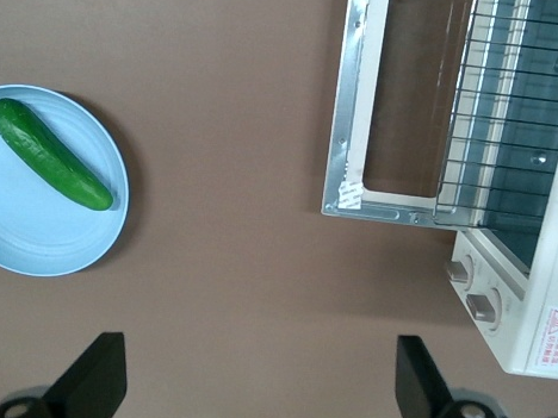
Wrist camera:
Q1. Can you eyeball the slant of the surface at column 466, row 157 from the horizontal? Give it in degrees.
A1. 18°

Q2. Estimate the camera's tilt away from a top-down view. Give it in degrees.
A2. 18°

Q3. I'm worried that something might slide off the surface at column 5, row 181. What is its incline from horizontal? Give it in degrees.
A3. 2°

